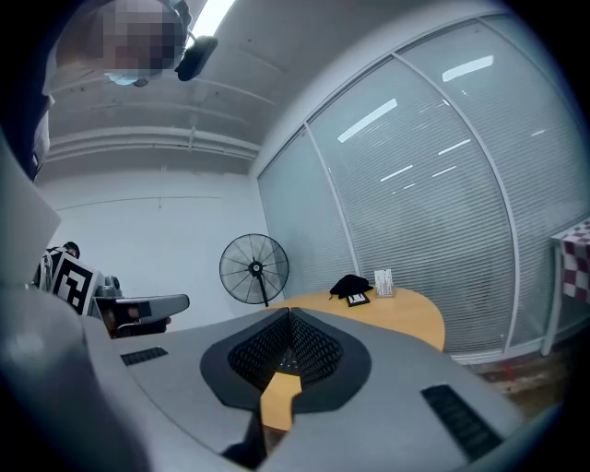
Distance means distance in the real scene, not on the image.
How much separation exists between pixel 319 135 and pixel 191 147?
5.256 feet

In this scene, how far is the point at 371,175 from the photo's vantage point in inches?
35.16

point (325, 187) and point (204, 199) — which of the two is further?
point (204, 199)

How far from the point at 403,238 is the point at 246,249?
1.45m

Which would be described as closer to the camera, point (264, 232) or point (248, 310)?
point (248, 310)

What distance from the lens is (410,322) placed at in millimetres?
350

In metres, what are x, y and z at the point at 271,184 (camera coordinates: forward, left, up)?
(1.805, 0.304, 0.706)

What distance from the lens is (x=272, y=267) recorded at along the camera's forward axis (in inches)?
60.76

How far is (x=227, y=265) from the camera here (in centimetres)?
141.1

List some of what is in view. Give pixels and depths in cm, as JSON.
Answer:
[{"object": "table", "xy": [397, 309], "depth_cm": 46.2}]

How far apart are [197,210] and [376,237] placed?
2.01 m

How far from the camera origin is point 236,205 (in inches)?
76.48

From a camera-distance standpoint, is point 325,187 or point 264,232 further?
point 264,232

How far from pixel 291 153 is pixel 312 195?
62.4cm

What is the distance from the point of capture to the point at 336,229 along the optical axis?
1.15 metres

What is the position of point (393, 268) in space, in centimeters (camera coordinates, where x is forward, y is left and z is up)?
(83.1, -67.9, -21.6)

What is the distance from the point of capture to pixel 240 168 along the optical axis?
2206 millimetres

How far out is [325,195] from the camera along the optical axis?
1.20 metres
